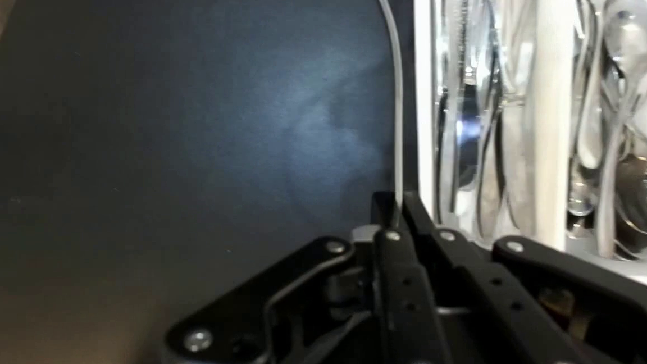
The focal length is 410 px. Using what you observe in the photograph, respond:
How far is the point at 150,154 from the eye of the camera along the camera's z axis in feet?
1.23

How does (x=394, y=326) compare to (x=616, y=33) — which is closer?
(x=394, y=326)

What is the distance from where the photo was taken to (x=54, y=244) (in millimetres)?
403

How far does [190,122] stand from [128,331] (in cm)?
21.8

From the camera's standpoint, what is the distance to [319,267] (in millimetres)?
111

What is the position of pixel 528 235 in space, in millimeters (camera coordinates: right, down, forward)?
(161, 42, 324)

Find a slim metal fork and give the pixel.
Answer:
[399, 132]

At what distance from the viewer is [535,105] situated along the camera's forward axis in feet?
1.02

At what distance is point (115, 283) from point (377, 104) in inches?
11.83

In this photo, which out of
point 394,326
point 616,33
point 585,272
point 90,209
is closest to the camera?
point 394,326

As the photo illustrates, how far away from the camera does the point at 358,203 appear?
35.4 centimetres

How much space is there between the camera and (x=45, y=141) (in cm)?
38.7

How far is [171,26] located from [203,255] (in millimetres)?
205

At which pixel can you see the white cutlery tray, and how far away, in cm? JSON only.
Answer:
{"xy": [424, 92], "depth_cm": 29.0}

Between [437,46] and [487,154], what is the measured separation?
0.300 ft

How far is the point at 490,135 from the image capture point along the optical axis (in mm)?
318

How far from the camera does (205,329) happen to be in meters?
0.09

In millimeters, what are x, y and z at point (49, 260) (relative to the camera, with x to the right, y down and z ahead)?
(-270, 77, 407)
